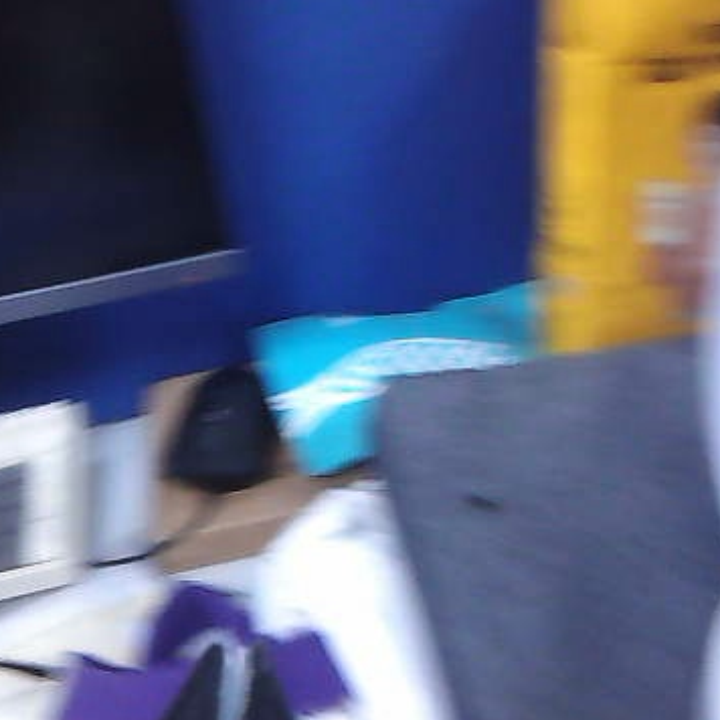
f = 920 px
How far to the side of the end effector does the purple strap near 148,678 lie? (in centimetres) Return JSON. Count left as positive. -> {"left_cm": 6.7}
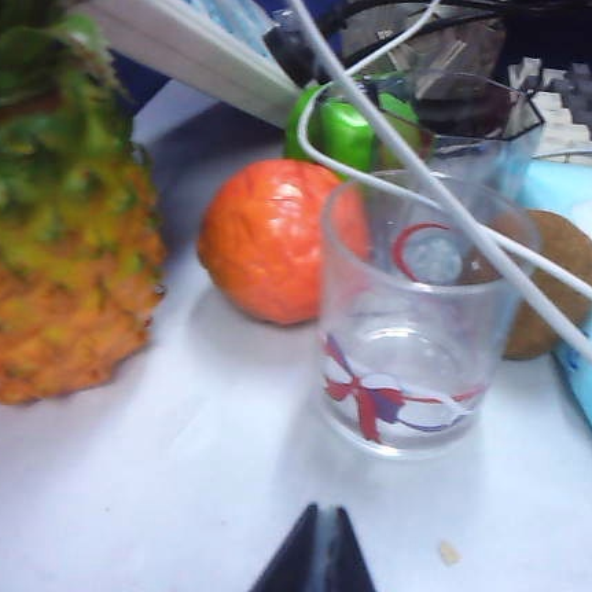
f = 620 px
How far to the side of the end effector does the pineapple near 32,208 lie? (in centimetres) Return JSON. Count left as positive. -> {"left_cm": 10.5}
